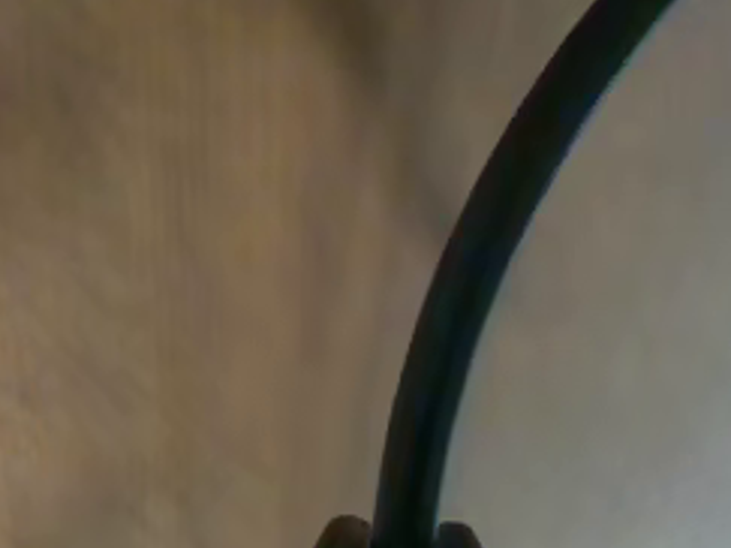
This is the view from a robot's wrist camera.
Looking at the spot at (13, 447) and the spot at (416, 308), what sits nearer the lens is the spot at (13, 447).
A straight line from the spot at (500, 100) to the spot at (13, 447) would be 9.0 cm long.
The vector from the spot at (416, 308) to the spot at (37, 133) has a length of 7.7 cm.
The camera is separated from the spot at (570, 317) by 20.3 cm.
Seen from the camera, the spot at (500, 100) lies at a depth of 15.9 cm.
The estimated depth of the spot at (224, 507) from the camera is 15.9 cm.
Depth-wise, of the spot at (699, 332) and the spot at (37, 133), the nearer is the spot at (37, 133).
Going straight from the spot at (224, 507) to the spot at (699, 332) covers 14.3 cm.
